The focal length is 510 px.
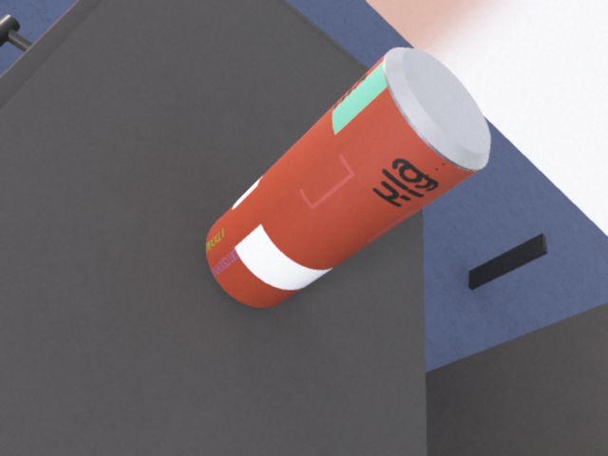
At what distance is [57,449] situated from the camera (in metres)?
0.173

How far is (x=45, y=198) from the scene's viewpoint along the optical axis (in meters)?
0.214

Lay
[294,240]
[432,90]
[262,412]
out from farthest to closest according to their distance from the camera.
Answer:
[262,412] > [294,240] > [432,90]

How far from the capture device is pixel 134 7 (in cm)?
30.9

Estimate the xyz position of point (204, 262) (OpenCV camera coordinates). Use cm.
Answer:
(-4.8, 1.7, 24.8)

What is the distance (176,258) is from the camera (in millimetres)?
239

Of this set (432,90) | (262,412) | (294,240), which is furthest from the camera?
(262,412)

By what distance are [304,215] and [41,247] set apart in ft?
0.348

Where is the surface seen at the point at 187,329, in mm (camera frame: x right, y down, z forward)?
(-52, 45, 225)

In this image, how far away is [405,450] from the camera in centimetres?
26.9

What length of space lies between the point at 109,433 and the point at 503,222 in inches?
165.90

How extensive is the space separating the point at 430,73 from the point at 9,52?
2280mm

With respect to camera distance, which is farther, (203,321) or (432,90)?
(203,321)

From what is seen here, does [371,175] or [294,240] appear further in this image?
[294,240]

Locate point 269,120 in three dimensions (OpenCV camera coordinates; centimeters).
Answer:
(-2.3, -7.1, 33.6)

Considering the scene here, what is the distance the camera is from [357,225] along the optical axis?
0.634ft

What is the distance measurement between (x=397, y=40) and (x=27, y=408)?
15.828ft

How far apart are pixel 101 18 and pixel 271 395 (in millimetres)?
225

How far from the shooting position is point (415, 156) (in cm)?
16.5

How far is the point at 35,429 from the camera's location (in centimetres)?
17.2

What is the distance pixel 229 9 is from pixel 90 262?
23.9 centimetres

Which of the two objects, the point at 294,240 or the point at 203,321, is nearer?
the point at 294,240

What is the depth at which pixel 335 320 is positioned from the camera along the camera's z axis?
0.932ft
